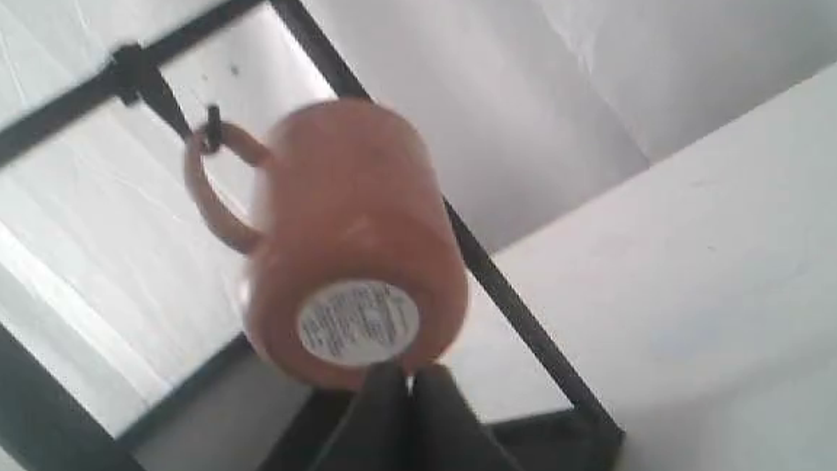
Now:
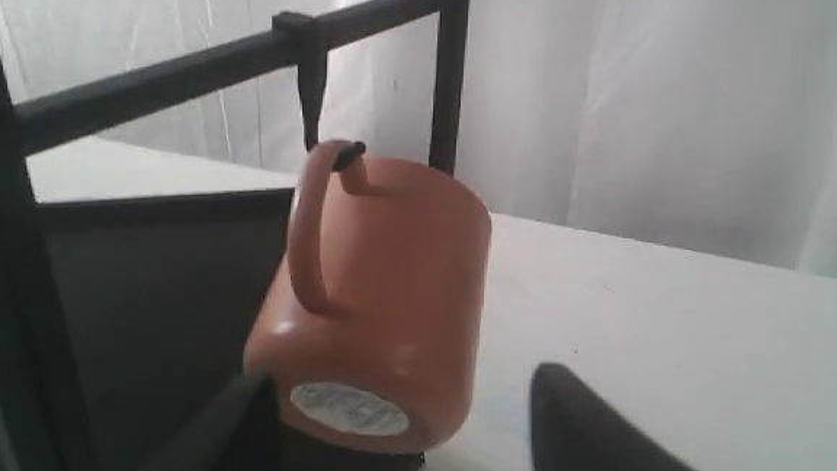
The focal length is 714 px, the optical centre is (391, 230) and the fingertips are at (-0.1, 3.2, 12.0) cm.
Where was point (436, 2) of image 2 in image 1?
out of view
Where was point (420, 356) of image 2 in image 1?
[376, 223]
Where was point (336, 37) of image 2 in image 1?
[160, 51]
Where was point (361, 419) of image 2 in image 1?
[382, 332]
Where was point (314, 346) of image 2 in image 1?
[276, 273]
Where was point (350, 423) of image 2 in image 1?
[383, 346]
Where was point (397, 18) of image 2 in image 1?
[216, 20]
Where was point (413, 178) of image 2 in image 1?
[296, 120]
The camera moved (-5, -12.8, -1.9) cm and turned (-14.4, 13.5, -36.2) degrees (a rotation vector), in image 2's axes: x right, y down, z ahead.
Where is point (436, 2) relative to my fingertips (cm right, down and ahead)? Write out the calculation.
Match in image 1: out of view, so can't triangulate
Estimated depth ≈ 30.8 cm
Right of the camera = (x − centre x) × depth ÷ focal length = (436 − 391) × 30.8 ÷ 714 = 1.9 cm
Down from the camera = (y − centre y) × depth ÷ focal length = (2 − 230) × 30.8 ÷ 714 = -9.8 cm
From the fingertips = (right, down, depth) − fingertips = (1.9, -9.8, 30.8) − (-0.1, 3.2, 12.0) = (2.0, -13.0, 18.8) cm
Between the fingers? no
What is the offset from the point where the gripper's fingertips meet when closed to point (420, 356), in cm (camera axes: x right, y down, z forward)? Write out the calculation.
Match in image 1: (376, 223)
Lens distortion: small
Corrected for the turn = (376, 223) rotated by (14.4, -13.5, 36.2) degrees = (276, -15)
Parallax in y = -15 − 356 = -371 px
Pixels from centre = -15 − 230 = -245 px
Depth = (focal length × move down − pixels from centre × move ahead) ÷ parallax = (714 × (-12.8) − (-245) × (-1.9)) ÷ (-371) = (-9139.2 − 465.5) ÷ (-371) = -9604.7 ÷ (-371) = 25.9 cm
Right of the camera = (x − centre x) × depth ÷ focal length = (420 − 391) × 25.9 ÷ 714 = 1.1 cm
Down from the camera = (y − centre y) × depth ÷ focal length = (356 − 230) × 25.9 ÷ 714 = 4.6 cm
From the fingertips = (right, down, depth) − fingertips = (1.1, 4.6, 25.9) − (-0.1, 3.2, 12.0) = (1.2, 1.4, 13.9) cm
Between the fingers? no
